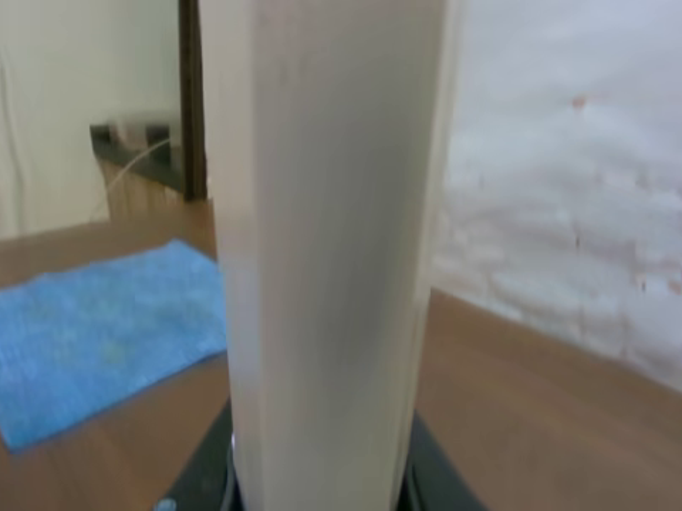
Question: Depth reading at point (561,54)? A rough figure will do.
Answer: 47 centimetres

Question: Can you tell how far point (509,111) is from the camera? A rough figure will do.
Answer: 52 centimetres

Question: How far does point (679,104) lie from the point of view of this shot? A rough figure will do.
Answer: 42 centimetres

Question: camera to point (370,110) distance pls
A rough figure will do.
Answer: 5 centimetres

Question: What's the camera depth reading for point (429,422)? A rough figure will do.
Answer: 40 centimetres

